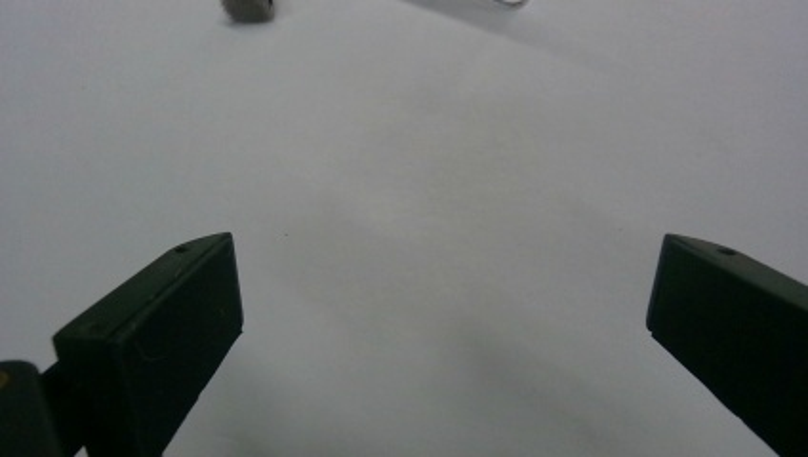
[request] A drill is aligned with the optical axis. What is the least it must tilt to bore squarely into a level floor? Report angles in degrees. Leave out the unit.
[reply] 25
